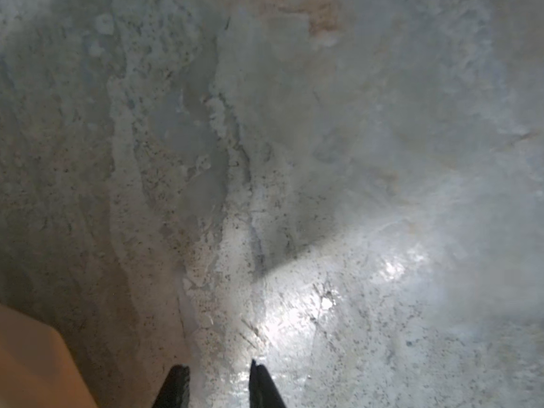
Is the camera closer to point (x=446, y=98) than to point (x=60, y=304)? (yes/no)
Yes.
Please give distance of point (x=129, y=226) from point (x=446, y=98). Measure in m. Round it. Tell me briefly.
In the real scene, point (x=129, y=226) and point (x=446, y=98) are separated by 0.11 meters, point to point.
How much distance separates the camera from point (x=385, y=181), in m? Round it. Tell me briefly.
Point (x=385, y=181) has a depth from the camera of 0.11 meters.
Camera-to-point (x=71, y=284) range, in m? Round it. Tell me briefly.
The distance between the lens and point (x=71, y=284) is 0.12 meters.
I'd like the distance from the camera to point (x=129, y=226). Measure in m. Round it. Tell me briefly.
Point (x=129, y=226) has a depth from the camera of 0.11 meters.
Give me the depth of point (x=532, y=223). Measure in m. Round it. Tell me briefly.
The camera sees point (x=532, y=223) at a depth of 0.11 meters.
